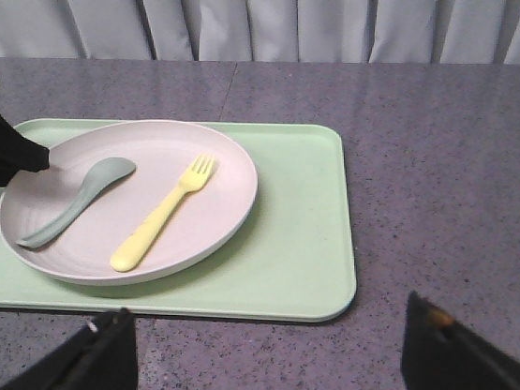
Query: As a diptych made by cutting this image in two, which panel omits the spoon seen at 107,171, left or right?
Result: right
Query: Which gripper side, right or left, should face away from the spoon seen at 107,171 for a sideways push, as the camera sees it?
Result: right
